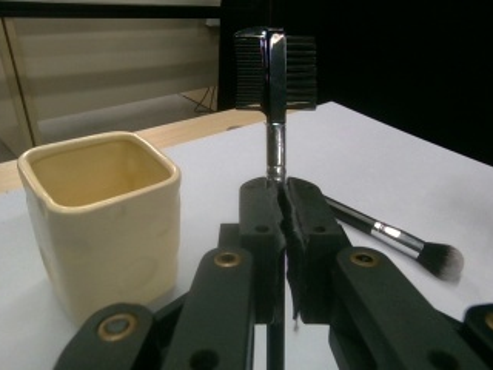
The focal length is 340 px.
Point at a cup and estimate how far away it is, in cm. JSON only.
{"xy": [100, 181], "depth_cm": 25.3}
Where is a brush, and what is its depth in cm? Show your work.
Pixel: (275, 56)
Edge pixels: (274, 27), (278, 181)
Size in the image = sqrt((278 - 274)^2 + (181 - 27)^2) = 154 px
Actual size: about 4.8 cm
Distance = focal length * actual size / size in the image = 340 * 4.8 / 154 = 10.6 cm
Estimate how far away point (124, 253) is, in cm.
20.4
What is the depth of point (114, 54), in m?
1.464
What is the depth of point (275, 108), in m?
0.106
